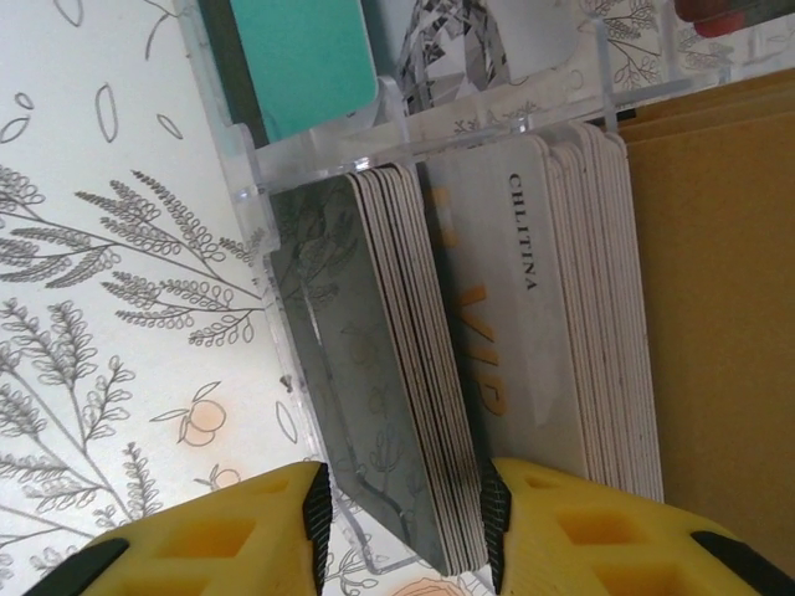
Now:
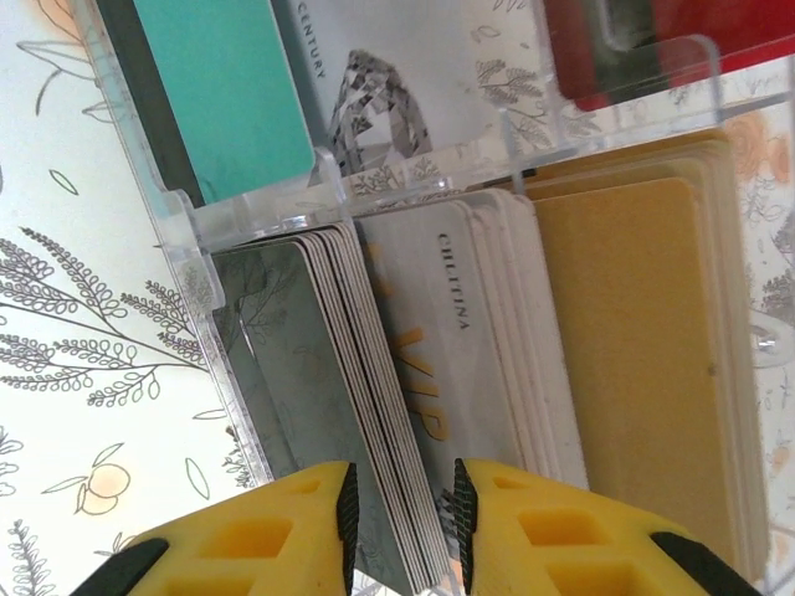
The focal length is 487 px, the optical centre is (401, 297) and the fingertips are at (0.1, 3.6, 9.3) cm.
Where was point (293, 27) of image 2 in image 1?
out of view
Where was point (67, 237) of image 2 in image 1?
[173, 181]
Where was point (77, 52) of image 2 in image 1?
out of view
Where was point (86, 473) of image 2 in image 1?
[187, 407]
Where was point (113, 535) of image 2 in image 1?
[210, 467]
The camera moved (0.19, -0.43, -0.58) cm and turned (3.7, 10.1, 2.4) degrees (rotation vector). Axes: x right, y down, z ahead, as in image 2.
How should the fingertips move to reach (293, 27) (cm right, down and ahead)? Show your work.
In image 1: out of view, so can't triangulate
Depth ~ 9.0 cm
Right of the camera = (x - centre x) * depth / focal length = (293 - 401) * 9.0 / 487 = -2.0 cm
Down from the camera = (y - centre y) * depth / focal length = (27 - 297) * 9.0 / 487 = -5.0 cm
From the fingertips = (right, down, depth) - fingertips = (-2.0, -5.0, 9.0) - (0.1, 3.6, 9.3) = (-2.1, -8.6, -0.3) cm
Between the fingers? no
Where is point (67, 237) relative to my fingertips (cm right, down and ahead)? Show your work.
In image 1: (173, 181)
Lens distortion: small
Corrected for the turn = (173, 181) rotated by (-3.7, -10.1, -2.4) degrees = (57, 216)
Shift in y = 216 - 237 = -21 px
Pixels from centre = 216 - 297 = -81 px
Depth = (focal length * move down - pixels from centre * move ahead) / shift = (487 * (-0.43) - (-81) * (-0.58)) / (-21) = (-209.41 - 46.98) / (-21) = -256.39 / (-21) = 12.2 cm
Right of the camera = (x - centre x) * depth / focal length = (67 - 401) * 12.2 / 487 = -8.4 cm
Down from the camera = (y - centre y) * depth / focal length = (237 - 297) * 12.2 / 487 = -1.5 cm
From the fingertips = (right, down, depth) - fingertips = (-8.4, -1.5, 12.2) - (0.1, 3.6, 9.3) = (-8.5, -5.1, 2.9) cm
Between the fingers? no
